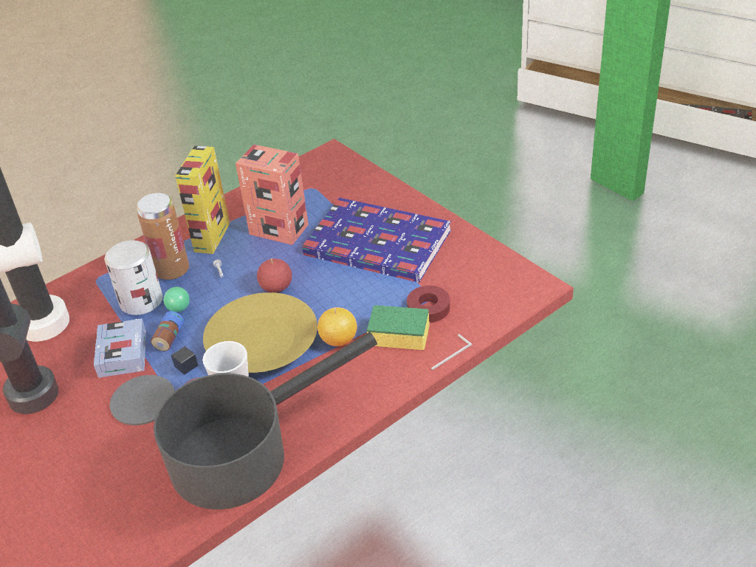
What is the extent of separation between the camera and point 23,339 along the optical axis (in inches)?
55.85

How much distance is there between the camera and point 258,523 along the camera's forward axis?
2117mm

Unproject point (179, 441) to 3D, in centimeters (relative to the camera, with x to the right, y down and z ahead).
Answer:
(-28.9, 23.0, 142.4)

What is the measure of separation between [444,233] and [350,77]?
1.934 meters

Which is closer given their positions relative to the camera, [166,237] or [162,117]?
[166,237]

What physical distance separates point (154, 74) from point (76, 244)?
101.4cm

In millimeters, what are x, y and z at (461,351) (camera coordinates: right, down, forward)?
(132, 106, 1535)

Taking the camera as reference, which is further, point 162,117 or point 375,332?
point 162,117

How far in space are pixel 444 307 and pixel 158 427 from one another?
502 mm

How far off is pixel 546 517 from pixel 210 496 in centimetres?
98.0

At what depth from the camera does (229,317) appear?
63.51 inches

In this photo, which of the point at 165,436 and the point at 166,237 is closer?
the point at 165,436

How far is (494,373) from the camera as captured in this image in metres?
2.404

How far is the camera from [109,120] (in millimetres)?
3438

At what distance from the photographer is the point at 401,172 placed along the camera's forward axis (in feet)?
10.098

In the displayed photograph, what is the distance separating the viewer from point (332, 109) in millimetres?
3392

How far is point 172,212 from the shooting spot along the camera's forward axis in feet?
5.395
